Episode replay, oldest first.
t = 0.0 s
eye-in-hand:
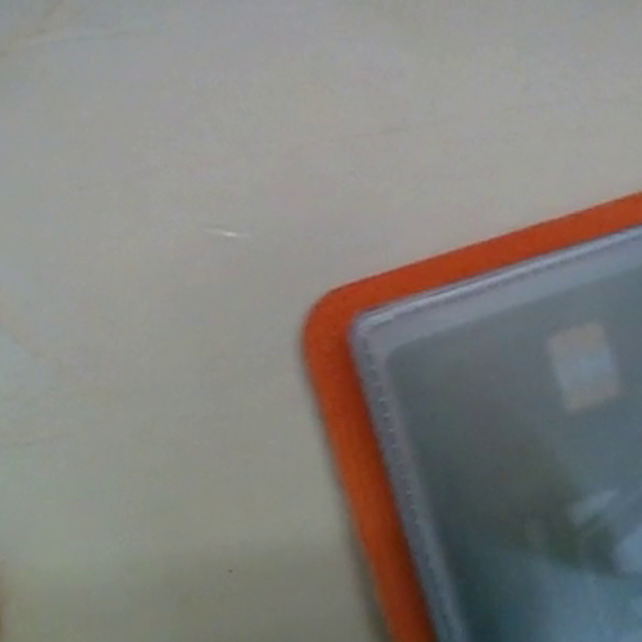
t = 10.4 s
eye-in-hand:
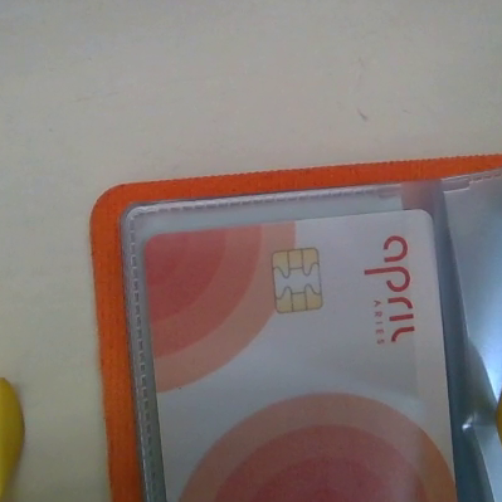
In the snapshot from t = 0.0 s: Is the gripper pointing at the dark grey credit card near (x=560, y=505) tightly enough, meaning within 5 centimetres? yes
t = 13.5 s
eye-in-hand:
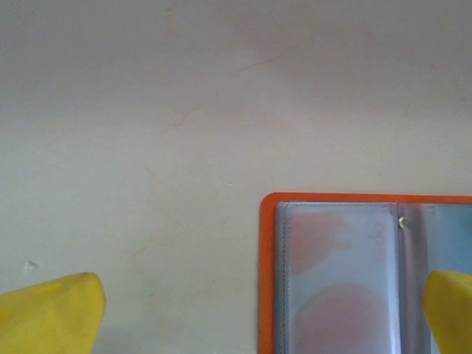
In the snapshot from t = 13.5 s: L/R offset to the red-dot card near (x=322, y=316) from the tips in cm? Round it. 3 centimetres right
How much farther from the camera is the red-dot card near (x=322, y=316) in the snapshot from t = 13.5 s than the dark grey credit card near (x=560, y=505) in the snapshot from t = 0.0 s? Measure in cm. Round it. 4 centimetres
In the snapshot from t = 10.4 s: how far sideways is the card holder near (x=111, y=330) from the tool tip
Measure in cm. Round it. 3 centimetres left
